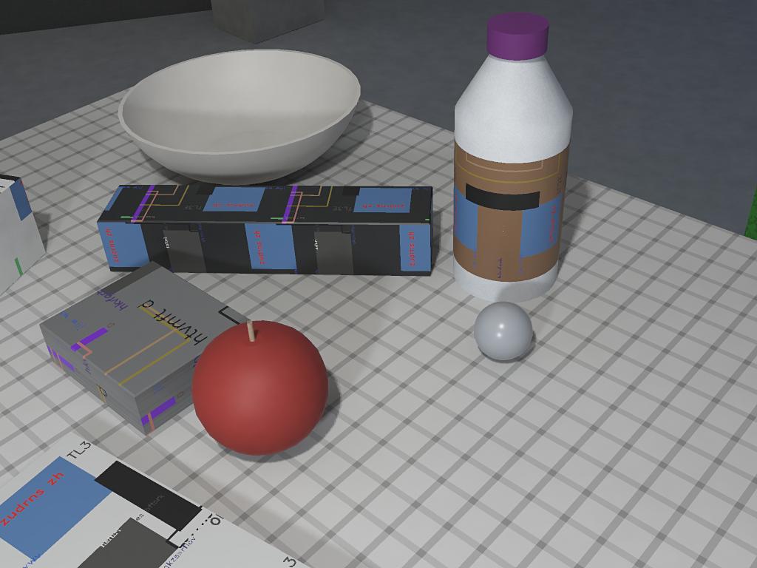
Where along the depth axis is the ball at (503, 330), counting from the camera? 43.6 cm
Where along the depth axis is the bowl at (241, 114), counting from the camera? 67.9 cm
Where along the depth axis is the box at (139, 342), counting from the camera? 43.7 cm
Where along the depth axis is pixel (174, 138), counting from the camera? 64.5 cm
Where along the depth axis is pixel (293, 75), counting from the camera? 67.7 cm
